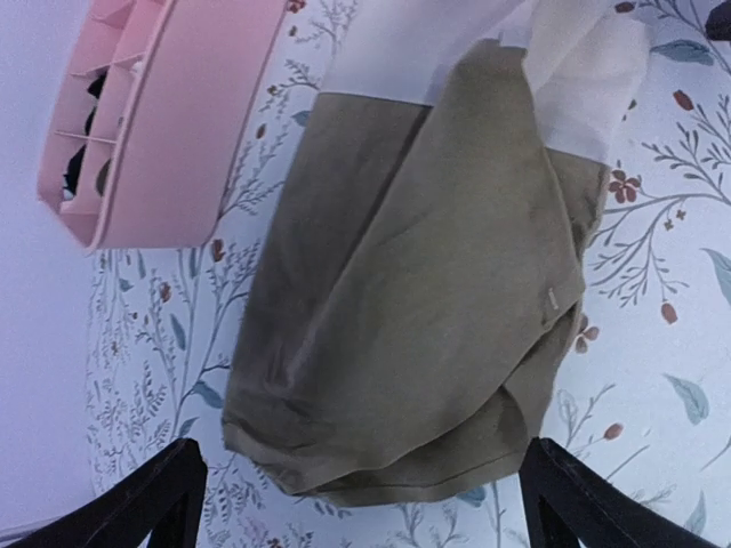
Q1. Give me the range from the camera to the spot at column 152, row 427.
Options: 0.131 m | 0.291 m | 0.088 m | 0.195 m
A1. 0.291 m

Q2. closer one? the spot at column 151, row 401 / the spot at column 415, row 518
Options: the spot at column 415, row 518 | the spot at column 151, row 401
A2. the spot at column 415, row 518

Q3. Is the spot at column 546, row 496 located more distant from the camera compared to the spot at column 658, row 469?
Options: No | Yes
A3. No

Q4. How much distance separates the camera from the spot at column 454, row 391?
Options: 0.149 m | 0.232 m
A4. 0.149 m

